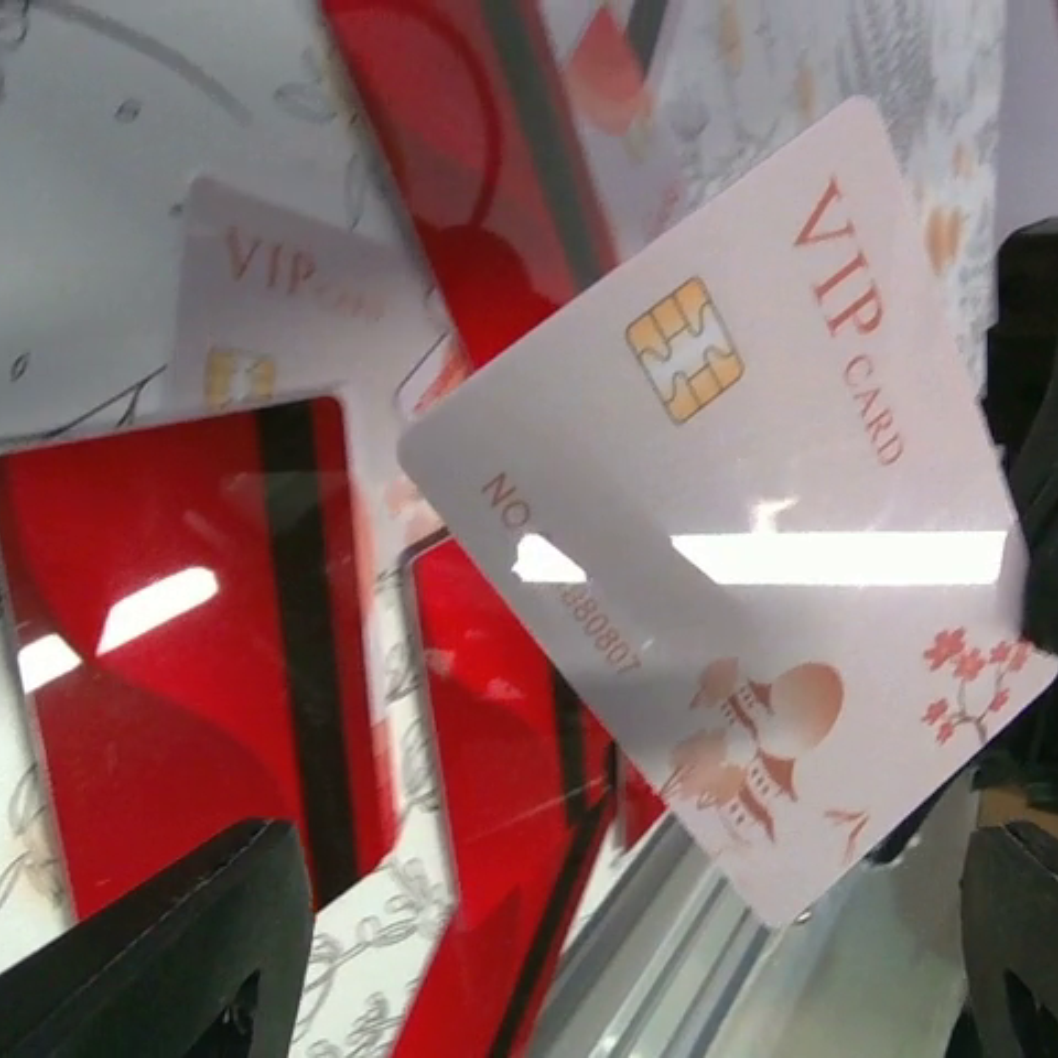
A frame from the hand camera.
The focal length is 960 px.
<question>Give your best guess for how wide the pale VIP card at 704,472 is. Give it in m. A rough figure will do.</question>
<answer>Approximately 0.05 m.</answer>
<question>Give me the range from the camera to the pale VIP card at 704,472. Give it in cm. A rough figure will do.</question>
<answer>Roughly 9 cm from the viewpoint.</answer>
